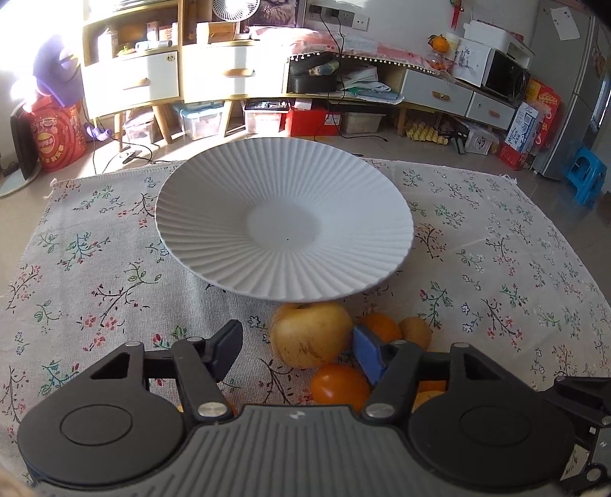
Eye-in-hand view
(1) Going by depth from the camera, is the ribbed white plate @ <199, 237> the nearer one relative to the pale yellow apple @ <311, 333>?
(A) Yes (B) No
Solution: B
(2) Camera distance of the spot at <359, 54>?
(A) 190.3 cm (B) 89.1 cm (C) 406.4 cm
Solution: B
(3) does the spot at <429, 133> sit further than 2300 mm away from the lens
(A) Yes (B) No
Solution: B
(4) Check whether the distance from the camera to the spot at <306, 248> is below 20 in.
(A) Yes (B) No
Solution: A
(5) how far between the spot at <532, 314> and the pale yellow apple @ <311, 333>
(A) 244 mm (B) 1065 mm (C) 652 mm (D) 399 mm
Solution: A
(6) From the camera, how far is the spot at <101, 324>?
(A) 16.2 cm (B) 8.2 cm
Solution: A
